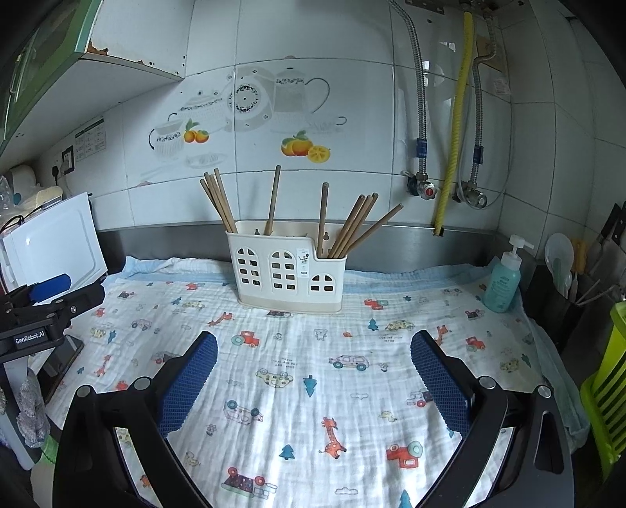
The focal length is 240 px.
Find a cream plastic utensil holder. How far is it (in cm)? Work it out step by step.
Location: (281, 274)
Edges: (233, 265), (344, 268)
Size in the image = √((344 − 233)² + (268 − 265)²) = 111 px
Real size ≈ 18.7 cm
Depth = focal length × real size / size in the image = 240 × 18.7 / 111 = 40.4 cm
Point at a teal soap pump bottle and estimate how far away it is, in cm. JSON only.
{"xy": [505, 276], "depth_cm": 36.5}
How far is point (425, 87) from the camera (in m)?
0.364
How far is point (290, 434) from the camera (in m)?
0.221
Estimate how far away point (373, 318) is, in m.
0.400
